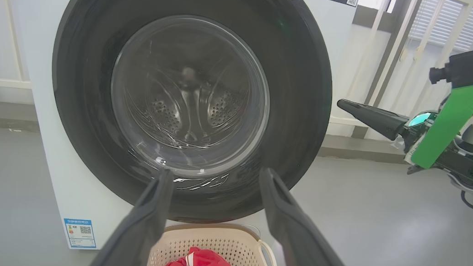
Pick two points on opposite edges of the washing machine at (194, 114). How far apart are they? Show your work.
True span ~ 53.7 cm
Endpoints: (37, 114), (329, 114)
Span in the image = 329 - 37 = 292 px
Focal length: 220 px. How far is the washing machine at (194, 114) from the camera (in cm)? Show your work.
Distance from the camera = focal length * true span / span in the image = 220 * 53.7 / 292 = 40.5 cm
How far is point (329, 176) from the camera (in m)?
1.176
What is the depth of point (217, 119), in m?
0.507
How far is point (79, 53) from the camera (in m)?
0.359
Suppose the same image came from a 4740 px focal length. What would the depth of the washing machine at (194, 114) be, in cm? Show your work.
Distance from the camera = focal length * true span / span in the image = 4740 * 53.7 / 292 = 871.7 cm
